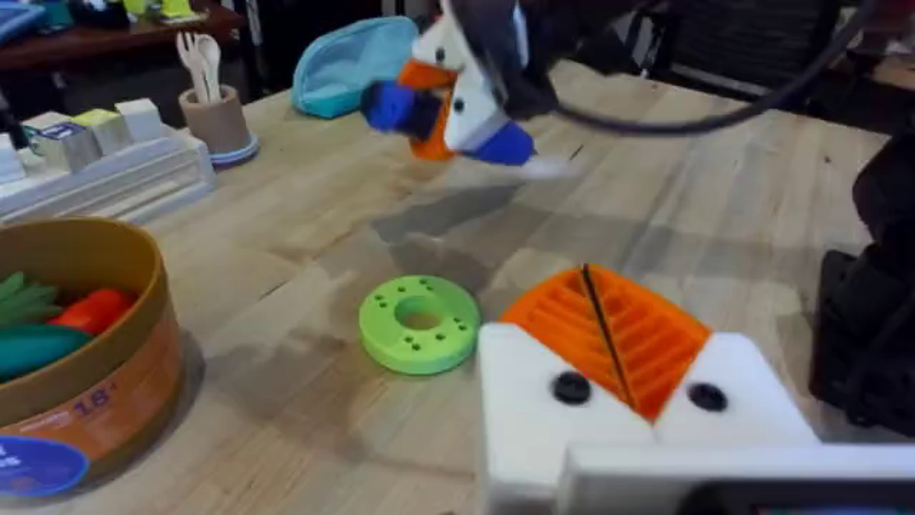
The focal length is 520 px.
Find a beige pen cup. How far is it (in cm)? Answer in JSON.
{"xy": [218, 126], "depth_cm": 54.8}
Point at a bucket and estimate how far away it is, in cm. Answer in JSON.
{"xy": [87, 409], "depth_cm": 25.2}
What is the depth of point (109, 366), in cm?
25.1
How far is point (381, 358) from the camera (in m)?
0.361
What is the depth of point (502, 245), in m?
0.486
